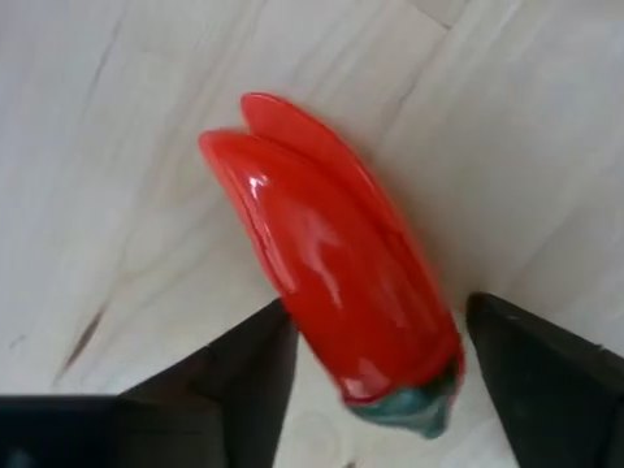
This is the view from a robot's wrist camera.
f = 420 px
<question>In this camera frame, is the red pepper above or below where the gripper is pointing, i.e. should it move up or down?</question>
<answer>up</answer>
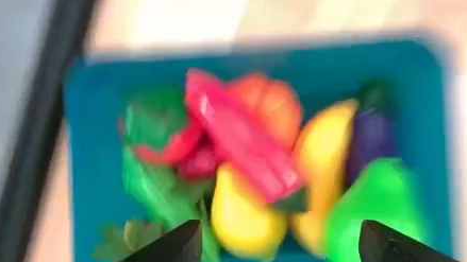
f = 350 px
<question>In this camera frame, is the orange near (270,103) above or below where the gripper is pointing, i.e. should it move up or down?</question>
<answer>up</answer>
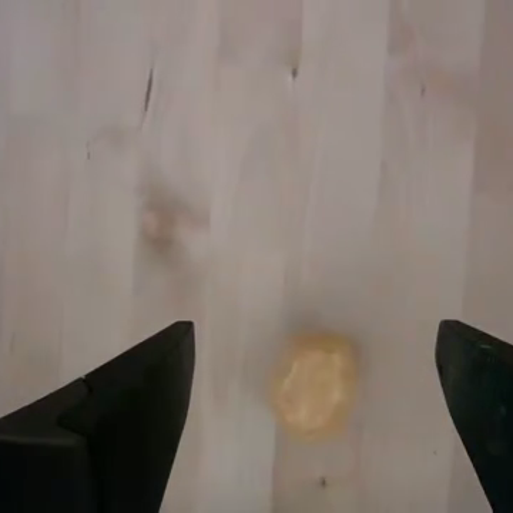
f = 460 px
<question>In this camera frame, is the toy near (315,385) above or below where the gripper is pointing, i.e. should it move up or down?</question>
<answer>down</answer>
